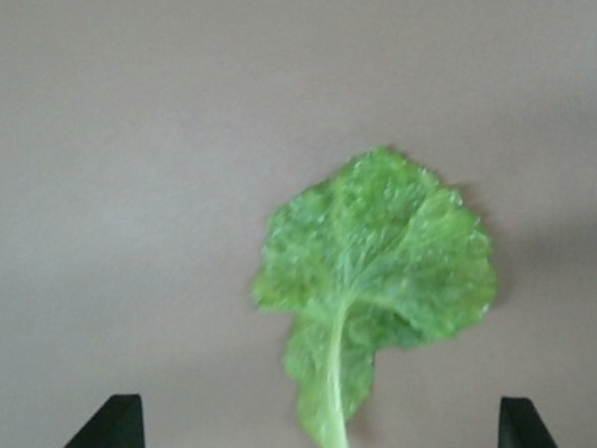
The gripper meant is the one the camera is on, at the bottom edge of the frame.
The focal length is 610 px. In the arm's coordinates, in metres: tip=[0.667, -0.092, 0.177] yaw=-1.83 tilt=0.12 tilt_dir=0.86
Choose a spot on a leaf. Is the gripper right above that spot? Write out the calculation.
Leaf: at (376, 256)
Spot straight below the gripper: (372, 305)
Offset right in the image ≈ 0.002 m
Offset up in the image ≈ 0.027 m
Image right, in the arm's axes = (cos(yaw), sin(yaw)) = (cos(-1.83), sin(-1.83)) = (-0.256, -0.967)
Image up, in the arm's axes = (-sin(yaw), cos(yaw)) = (0.967, -0.256)
Move = offset right × image right + offset up × image up = 0.002 × (-0.256, -0.967) + 0.027 × (0.967, -0.256) = (0.026, -0.009) m
Target = tip + move = (0.667, -0.092) + (0.026, -0.009) = (0.693, -0.101) m
Length of the move = √(0.026² + (-0.009)²) = 0.028 m
Lined up (within 0.02 m)? 0.028 ≥ 0.02, so no
